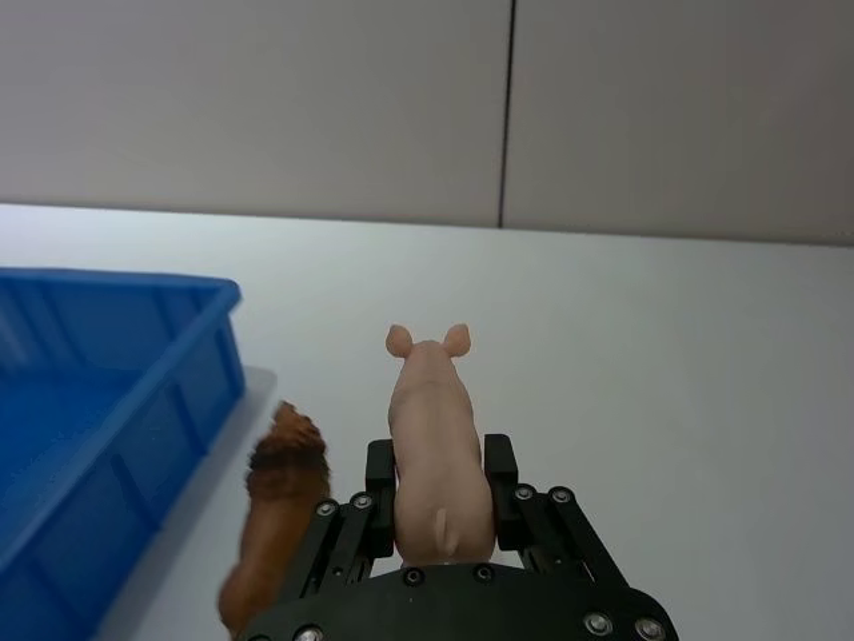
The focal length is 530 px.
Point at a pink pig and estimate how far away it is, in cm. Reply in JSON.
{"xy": [443, 504], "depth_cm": 14.4}
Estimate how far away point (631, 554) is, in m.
0.24
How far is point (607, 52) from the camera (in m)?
0.43
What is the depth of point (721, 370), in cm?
34.6
